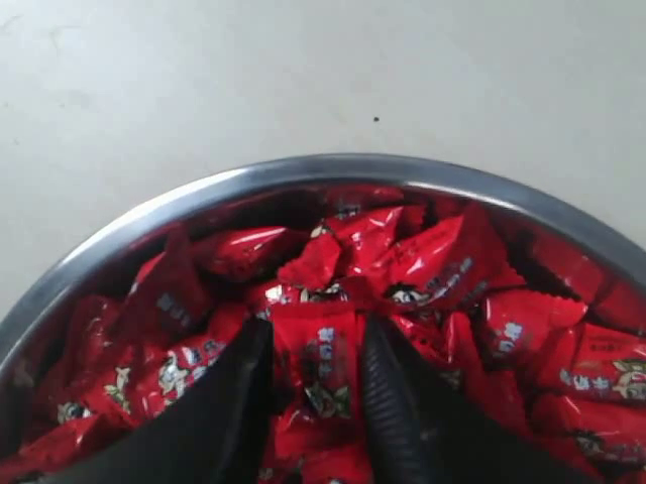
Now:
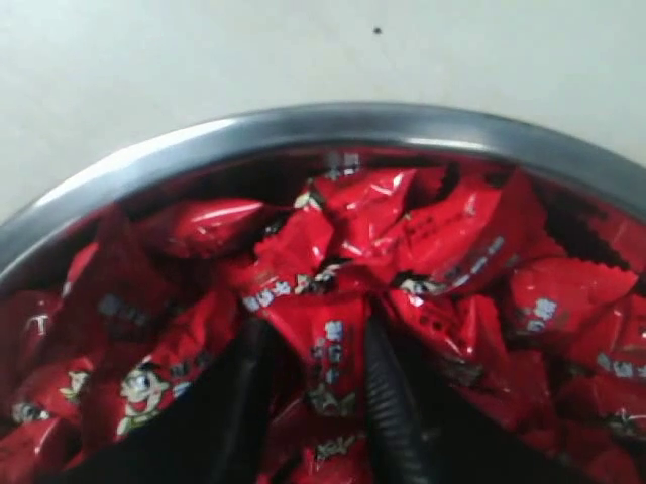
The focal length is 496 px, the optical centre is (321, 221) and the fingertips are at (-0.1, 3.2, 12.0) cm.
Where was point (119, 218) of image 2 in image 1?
[182, 233]
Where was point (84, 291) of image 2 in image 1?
[148, 290]
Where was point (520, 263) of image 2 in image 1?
[490, 290]
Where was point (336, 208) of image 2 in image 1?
[343, 237]
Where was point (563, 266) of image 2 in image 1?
[525, 295]
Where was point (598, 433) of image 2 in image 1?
[568, 446]
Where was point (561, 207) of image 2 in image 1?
[519, 246]
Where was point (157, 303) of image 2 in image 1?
[199, 309]
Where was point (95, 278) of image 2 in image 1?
[158, 279]
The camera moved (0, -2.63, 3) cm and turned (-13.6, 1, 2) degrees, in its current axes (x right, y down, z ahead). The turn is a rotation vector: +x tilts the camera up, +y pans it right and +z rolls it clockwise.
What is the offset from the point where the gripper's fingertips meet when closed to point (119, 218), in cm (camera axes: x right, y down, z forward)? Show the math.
Same point in image 1: (182, 233)
Lens distortion: small
Corrected for the turn = (182, 233) rotated by (13.6, -1, -2) degrees = (168, 119)
Shift in y = 119 - 218 = -99 px
Pixels from centre = 119 - 221 = -102 px
Depth = (focal length * move down - pixels from centre * move ahead) / shift = (496 * (-2.63) - (-102) * 3) / (-99) = (-1304.48 - (-306)) / (-99) = -998.48 / (-99) = 10.1 cm
Right of the camera = (x - centre x) * depth / focal length = (119 - 321) * 10.1 / 496 = -4.1 cm
Down from the camera = (y - centre y) * depth / focal length = (218 - 221) * 10.1 / 496 = -0.1 cm
From the fingertips = (right, down, depth) - fingertips = (-4.1, -0.1, 10.1) - (-0.1, 3.2, 12.0) = (-4.0, -3.3, -1.9) cm
Between the fingers? no
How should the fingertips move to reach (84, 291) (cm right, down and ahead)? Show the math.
Same point in image 1: (148, 290)
Lens distortion: small
Corrected for the turn = (148, 290) rotated by (13.6, -1, -2) degrees = (140, 178)
Shift in y = 178 - 291 = -113 px
Pixels from centre = 178 - 221 = -43 px
Depth = (focal length * move down - pixels from centre * move ahead) / shift = (496 * (-2.63) - (-43) * 3) / (-113) = (-1304.48 - (-129)) / (-113) = -1175.48 / (-113) = 10.4 cm
Right of the camera = (x - centre x) * depth / focal length = (84 - 321) * 10.4 / 496 = -5.0 cm
Down from the camera = (y - centre y) * depth / focal length = (291 - 221) * 10.4 / 496 = 1.5 cm
From the fingertips = (right, down, depth) - fingertips = (-5.0, 1.5, 10.4) - (-0.1, 3.2, 12.0) = (-4.9, -1.7, -1.6) cm
Between the fingers? no
